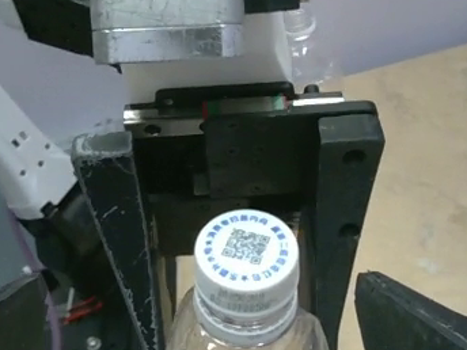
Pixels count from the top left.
Input: How much jaw opening does the white cap at <245, 243> require?
Output: 2.8 cm
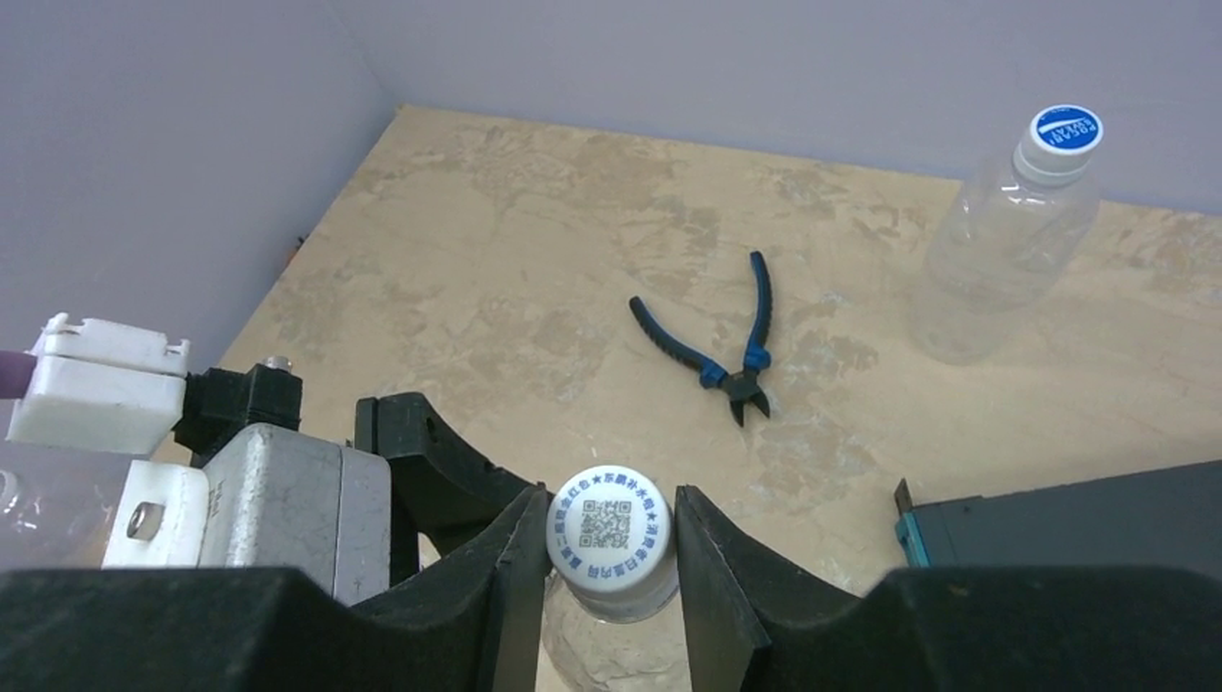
Input: How much jaw opening does the bottle at <1020, 216> require?
Output: 7.1 cm
